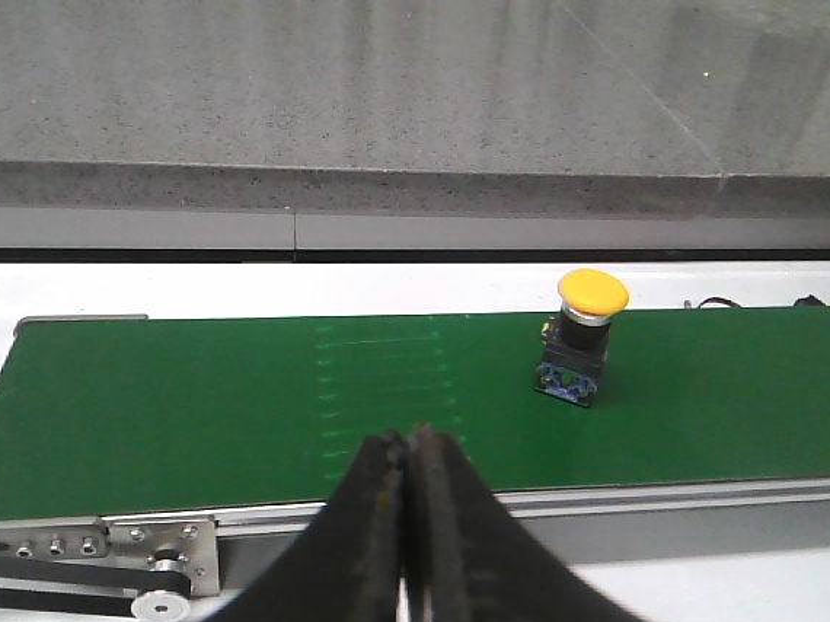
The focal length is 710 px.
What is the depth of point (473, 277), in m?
0.636
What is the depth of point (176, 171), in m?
0.568
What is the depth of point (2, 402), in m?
0.395
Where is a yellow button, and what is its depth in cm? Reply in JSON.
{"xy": [593, 292], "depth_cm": 39.7}
